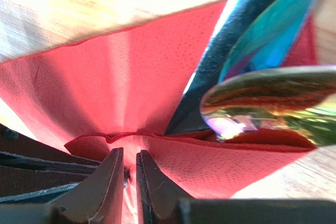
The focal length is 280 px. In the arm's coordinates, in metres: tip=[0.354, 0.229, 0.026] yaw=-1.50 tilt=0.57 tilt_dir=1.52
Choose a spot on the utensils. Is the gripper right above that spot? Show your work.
Utensils: pixel (300, 106)
Going straight down, the gripper lands at: (136, 143)
Error right in the image: about 0.060 m
Error up in the image: about 0.062 m
Image right, in the arm's axes = (cos(yaw), sin(yaw)) = (cos(-1.50), sin(-1.50)) = (0.071, -0.997)
Image up, in the arm's axes = (-sin(yaw), cos(yaw)) = (0.997, 0.071)
Move = error right * image right + error up * image up = 0.060 * (0.071, -0.997) + 0.062 * (0.997, 0.071) = (0.066, -0.055) m
New position = tip + move = (0.354, 0.229) + (0.066, -0.055) = (0.420, 0.174) m
Length of the move = sqrt(0.066^2 + (-0.055)^2) = 0.086 m
Lined up (within 0.02 m)? 0.086 >= 0.02, so no
